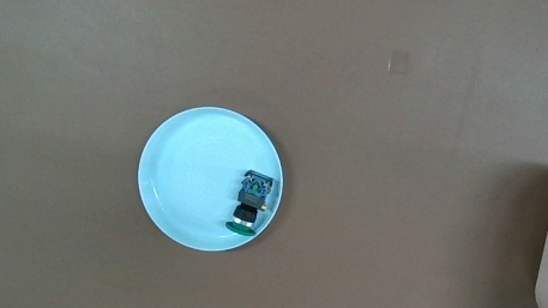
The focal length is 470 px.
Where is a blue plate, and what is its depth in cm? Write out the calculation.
Position in the image: (197, 157)
Opposite edges: (158, 127), (262, 231)
Size in pixels = √((262 − 158)² + (231 − 127)²) = 147 px
Real size ≈ 18.4 cm
Distance = focal length × real size / size in pixels = 470 × 18.4 / 147 = 58.8 cm
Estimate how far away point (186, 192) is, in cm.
60.7
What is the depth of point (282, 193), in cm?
60.6
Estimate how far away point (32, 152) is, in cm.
60.8
